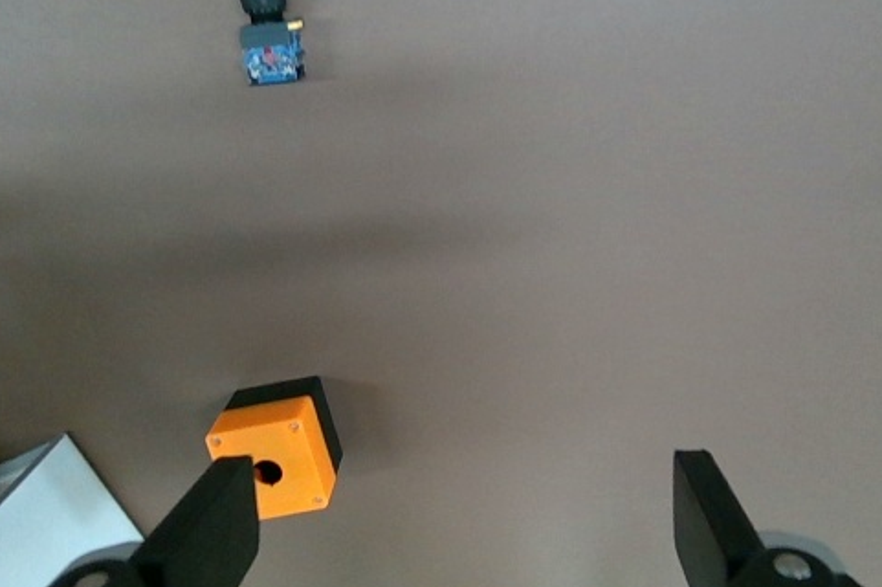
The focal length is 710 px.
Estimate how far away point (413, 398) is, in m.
0.578
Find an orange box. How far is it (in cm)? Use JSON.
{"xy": [279, 446], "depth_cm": 51.2}
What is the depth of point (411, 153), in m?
0.521
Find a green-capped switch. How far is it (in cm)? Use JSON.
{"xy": [264, 26], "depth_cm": 46.6}
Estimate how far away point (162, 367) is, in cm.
56.0
